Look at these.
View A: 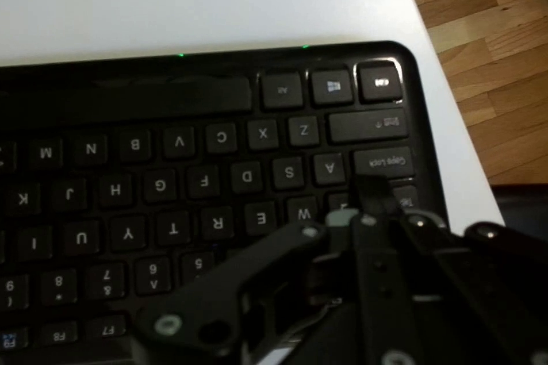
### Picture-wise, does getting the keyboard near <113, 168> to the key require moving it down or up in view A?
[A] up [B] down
[B] down

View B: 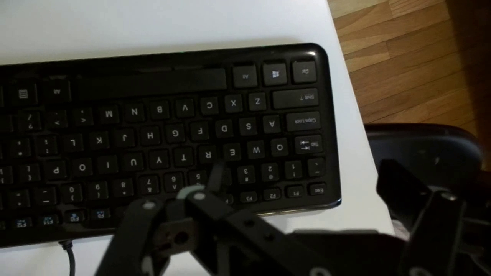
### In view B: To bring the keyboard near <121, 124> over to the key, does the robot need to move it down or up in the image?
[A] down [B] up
[A] down

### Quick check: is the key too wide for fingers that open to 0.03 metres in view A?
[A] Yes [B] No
[B] No

